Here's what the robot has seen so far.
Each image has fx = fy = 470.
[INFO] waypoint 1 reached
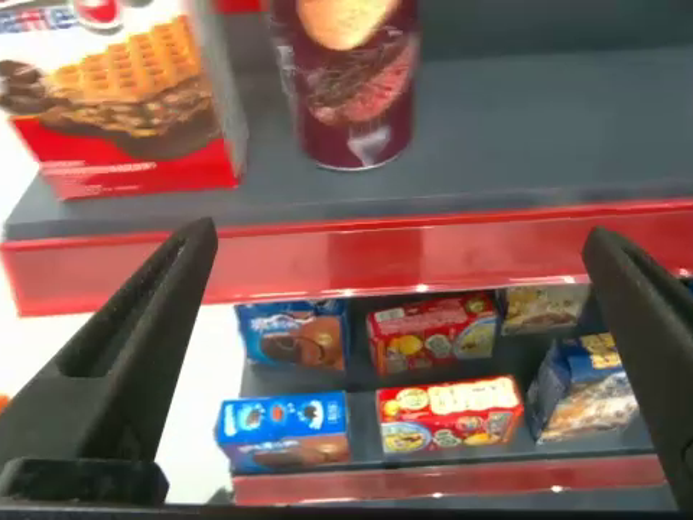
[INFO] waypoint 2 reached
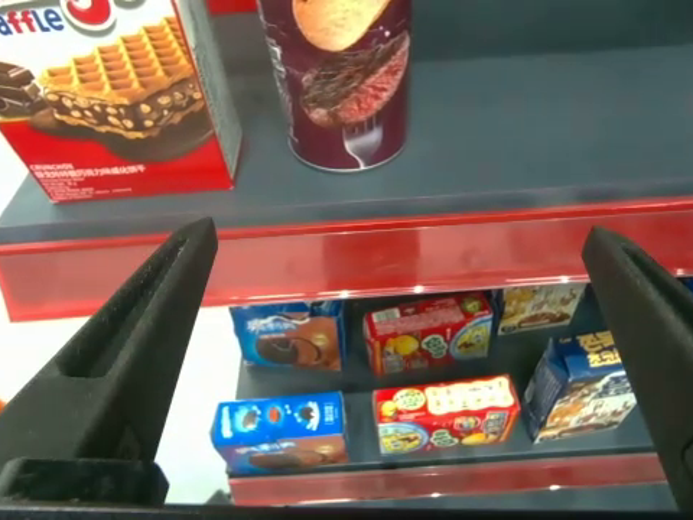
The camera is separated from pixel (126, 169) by 212 mm.
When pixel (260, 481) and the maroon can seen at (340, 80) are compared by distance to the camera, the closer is the maroon can seen at (340, 80).
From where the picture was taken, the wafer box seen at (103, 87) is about 183 mm away.
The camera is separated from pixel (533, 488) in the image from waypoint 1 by 496 mm.
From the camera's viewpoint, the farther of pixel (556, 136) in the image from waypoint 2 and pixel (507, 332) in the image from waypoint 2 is pixel (507, 332) in the image from waypoint 2.
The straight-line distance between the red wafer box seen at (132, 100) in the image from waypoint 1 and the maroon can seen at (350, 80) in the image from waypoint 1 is 87 mm.
